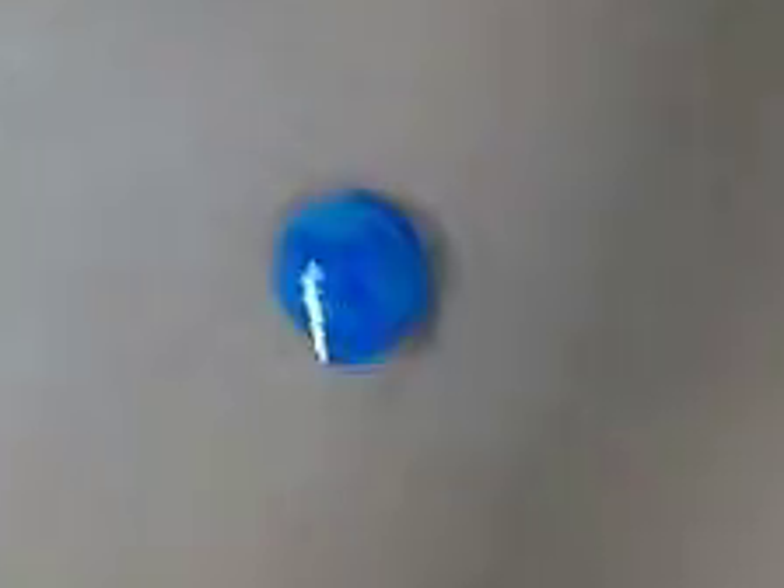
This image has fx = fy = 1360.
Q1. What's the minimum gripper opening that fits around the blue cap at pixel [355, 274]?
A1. 6.1 centimeters.

